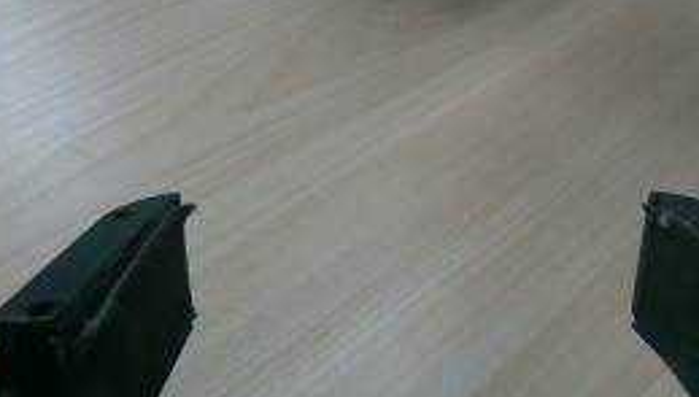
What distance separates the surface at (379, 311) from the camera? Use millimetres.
Approximately 176 millimetres.

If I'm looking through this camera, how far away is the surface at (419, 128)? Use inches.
Approximately 8.7 inches.

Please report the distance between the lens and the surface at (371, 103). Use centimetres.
Approximately 23.9 centimetres.

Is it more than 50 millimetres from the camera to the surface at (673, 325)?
Yes.

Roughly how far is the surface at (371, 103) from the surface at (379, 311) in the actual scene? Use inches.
Approximately 3.8 inches.

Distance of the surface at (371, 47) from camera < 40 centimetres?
Yes.

